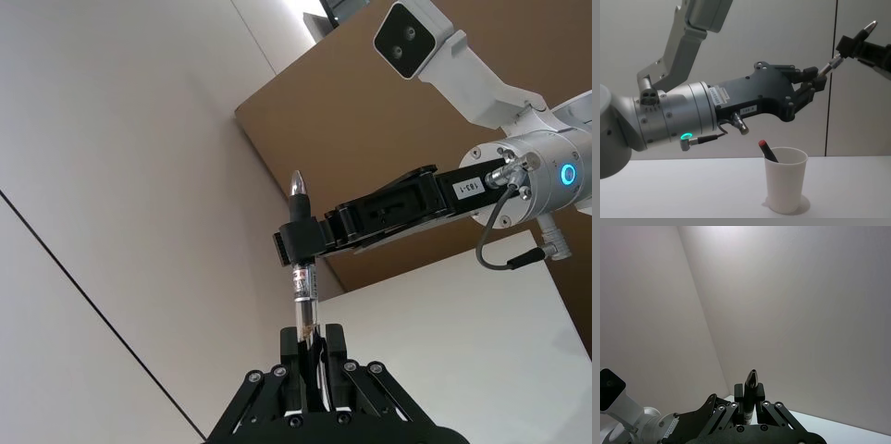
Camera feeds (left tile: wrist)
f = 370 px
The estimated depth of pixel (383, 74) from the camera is 71.7cm.
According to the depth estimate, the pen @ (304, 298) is 17.6cm from the camera.
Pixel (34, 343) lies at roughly 42.9cm from the camera.
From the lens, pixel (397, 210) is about 17.3cm away.
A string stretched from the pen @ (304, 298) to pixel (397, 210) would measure 6.1cm.
